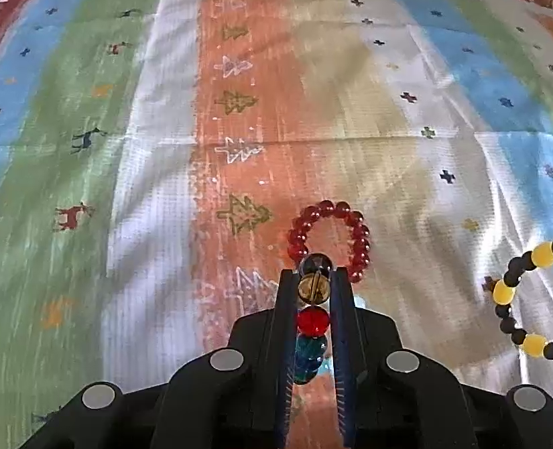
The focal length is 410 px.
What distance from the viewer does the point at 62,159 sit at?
33.3 centimetres

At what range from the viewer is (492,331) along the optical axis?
276 millimetres

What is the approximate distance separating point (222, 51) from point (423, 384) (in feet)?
1.480

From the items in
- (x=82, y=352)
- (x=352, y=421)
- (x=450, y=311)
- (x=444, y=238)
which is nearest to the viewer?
(x=352, y=421)

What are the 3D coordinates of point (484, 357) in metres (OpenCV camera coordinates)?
(0.149, 0.101, 0.263)

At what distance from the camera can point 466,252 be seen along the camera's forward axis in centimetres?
31.8

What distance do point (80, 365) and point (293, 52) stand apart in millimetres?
397

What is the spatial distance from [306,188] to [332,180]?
0.083 feet

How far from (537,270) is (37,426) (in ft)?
1.334

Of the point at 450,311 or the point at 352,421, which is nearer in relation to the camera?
the point at 352,421

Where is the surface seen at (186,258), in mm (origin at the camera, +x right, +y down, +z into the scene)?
(-65, 25, 295)

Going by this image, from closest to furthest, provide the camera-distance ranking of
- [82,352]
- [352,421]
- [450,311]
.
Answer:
[352,421], [82,352], [450,311]

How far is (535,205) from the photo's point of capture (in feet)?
1.156

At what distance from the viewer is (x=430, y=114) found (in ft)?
1.351

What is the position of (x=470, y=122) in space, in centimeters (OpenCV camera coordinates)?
(21.5, -11.1, 41.0)

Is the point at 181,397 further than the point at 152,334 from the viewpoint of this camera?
No

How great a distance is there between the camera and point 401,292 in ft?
0.973

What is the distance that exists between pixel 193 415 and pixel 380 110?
0.393 meters

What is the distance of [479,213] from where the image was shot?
34.0cm

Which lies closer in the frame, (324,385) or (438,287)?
(324,385)

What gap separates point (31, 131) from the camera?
0.349m

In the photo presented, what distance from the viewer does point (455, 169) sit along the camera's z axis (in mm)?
370

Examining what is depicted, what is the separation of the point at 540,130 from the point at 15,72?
64.4 cm
